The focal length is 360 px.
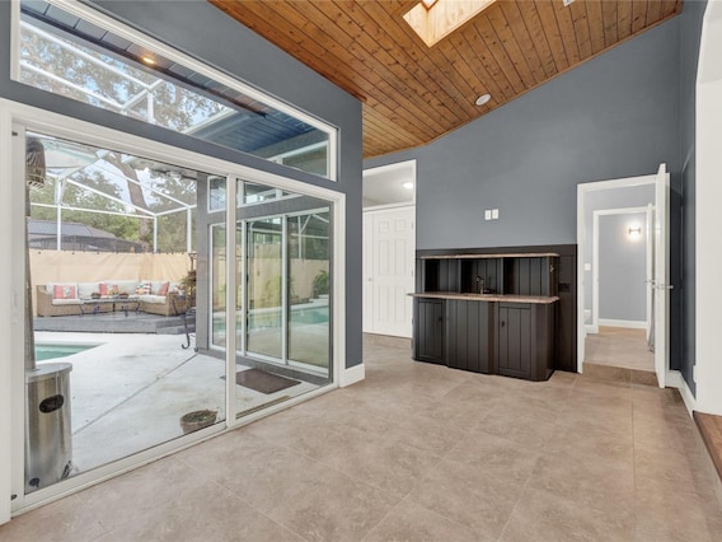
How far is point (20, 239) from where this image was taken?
184 cm

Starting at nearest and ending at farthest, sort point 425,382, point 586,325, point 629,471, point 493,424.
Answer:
point 629,471 → point 493,424 → point 425,382 → point 586,325

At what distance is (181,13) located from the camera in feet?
7.76

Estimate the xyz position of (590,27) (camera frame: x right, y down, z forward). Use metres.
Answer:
(2.27, -2.40, 3.43)

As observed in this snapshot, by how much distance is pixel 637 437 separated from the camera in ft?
7.90

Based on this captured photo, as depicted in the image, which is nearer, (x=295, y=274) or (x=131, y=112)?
(x=131, y=112)

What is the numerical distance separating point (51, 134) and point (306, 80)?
198 centimetres

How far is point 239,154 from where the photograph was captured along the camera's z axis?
2.76 metres

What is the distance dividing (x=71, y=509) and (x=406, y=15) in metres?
3.87

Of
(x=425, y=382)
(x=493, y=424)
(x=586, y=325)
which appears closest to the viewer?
(x=493, y=424)

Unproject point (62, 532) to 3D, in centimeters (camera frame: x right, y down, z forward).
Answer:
(-134, 118, 169)

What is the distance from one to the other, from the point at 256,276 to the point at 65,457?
5.91 ft

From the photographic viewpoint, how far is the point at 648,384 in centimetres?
349

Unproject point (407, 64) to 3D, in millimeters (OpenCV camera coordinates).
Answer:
(454, -1972, 3408)

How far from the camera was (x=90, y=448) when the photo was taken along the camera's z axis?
7.37ft

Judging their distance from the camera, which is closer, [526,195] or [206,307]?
[206,307]

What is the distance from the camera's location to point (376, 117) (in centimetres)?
432

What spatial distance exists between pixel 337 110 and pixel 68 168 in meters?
2.27

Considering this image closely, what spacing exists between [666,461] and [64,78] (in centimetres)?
408

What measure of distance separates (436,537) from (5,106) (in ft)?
9.10

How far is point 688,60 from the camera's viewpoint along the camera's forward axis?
296 cm

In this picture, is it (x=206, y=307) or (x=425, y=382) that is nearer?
(x=206, y=307)

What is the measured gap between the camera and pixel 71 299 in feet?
7.16
